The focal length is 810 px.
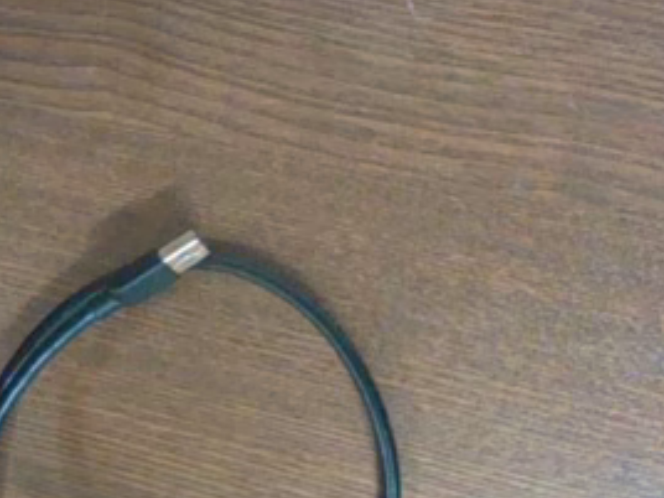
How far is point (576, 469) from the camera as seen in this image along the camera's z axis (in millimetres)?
249

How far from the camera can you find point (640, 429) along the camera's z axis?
249 millimetres

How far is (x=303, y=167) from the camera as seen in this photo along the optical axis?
0.260 m

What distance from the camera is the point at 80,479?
0.835ft

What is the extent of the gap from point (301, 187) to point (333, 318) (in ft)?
0.142

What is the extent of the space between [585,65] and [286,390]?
5.43 inches

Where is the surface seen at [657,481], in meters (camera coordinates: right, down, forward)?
(0.096, 0.069, 0.248)

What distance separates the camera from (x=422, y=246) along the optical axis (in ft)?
0.842

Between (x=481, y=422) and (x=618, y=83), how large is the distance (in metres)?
0.113

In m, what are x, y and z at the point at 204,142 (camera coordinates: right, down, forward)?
(-0.042, -0.035, 0.262)

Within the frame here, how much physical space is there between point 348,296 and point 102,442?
0.305ft

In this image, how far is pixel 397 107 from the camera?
0.856ft

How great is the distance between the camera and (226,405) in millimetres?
255

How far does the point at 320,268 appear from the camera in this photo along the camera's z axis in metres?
0.257

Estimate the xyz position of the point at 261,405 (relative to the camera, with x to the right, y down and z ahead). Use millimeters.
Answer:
(-23, 50, 254)

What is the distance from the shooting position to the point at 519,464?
0.820ft

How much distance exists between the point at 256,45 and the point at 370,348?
4.14 inches

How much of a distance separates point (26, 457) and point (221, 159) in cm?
11.8
